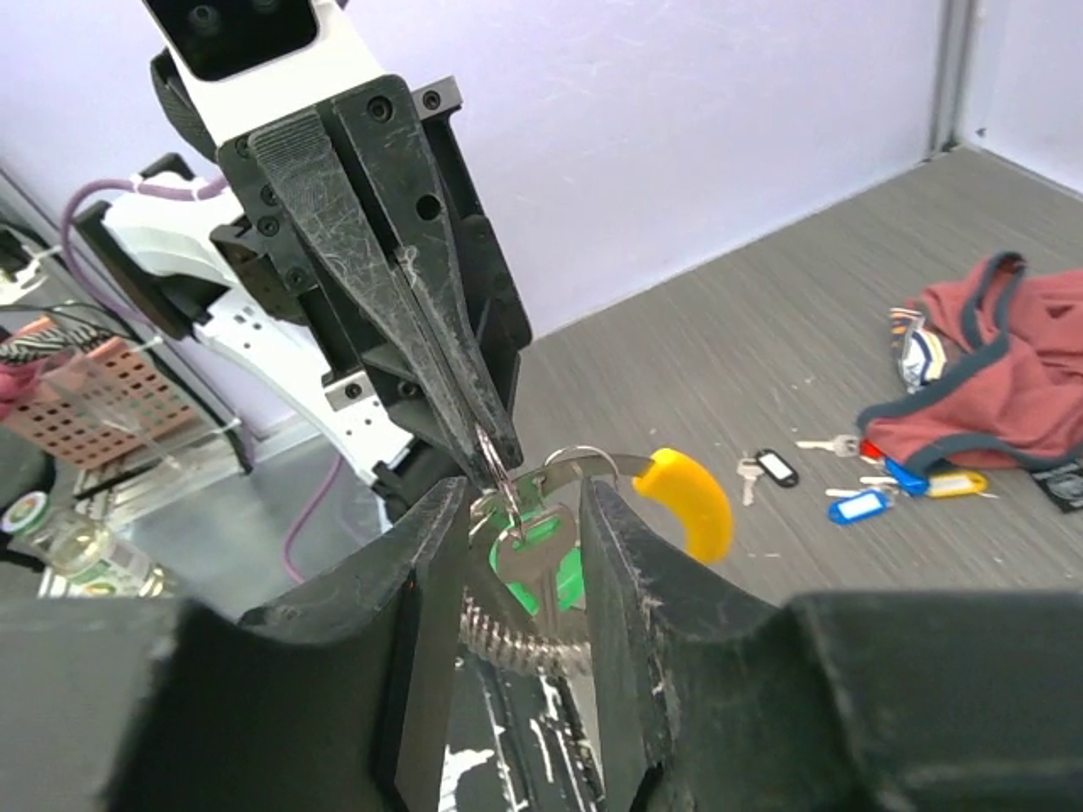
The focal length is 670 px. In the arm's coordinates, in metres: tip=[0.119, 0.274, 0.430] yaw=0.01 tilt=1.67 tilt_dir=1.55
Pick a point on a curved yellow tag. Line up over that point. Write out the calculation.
Curved yellow tag: pixel (679, 482)
Going straight down, the gripper lands: below the image
Error right in the image ≈ 0.033 m
Error up in the image ≈ 0.032 m
Image right, in the arm's axes = (cos(yaw), sin(yaw)) = (cos(0.01), sin(0.01)) = (1.000, 0.010)
Image up, in the arm's axes = (-sin(yaw), cos(yaw)) = (-0.010, 1.000)
Move = error right × image right + error up × image up = 0.033 × (1.000, 0.010) + 0.032 × (-0.010, 1.000) = (0.033, 0.032) m
Target = tip + move = (0.119, 0.274) + (0.033, 0.032) = (0.152, 0.306) m
Length of the move = √(0.033² + 0.032²) = 0.046 m
Already lined up (within 0.02 m)? 0.046 ≥ 0.02, so no
